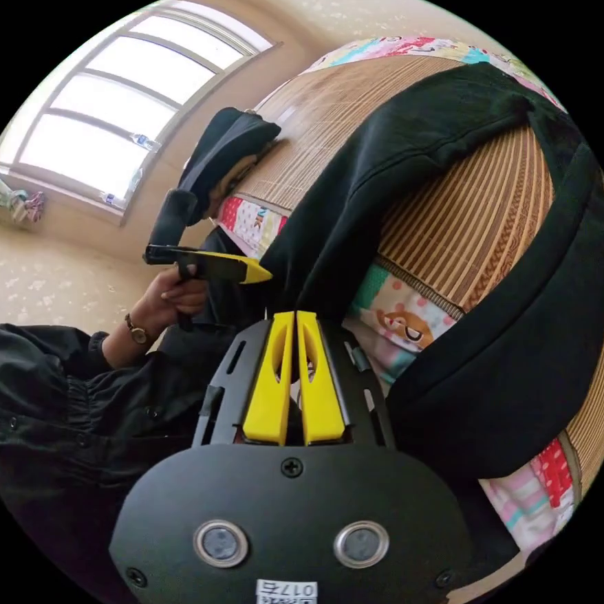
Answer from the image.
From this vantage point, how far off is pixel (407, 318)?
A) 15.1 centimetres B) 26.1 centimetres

A

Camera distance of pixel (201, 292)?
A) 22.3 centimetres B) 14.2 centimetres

A

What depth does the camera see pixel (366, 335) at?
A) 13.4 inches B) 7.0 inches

B

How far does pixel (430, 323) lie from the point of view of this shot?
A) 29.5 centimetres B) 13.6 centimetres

B

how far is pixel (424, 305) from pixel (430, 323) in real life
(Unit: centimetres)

1.5 centimetres.

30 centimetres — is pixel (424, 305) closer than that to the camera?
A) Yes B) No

A

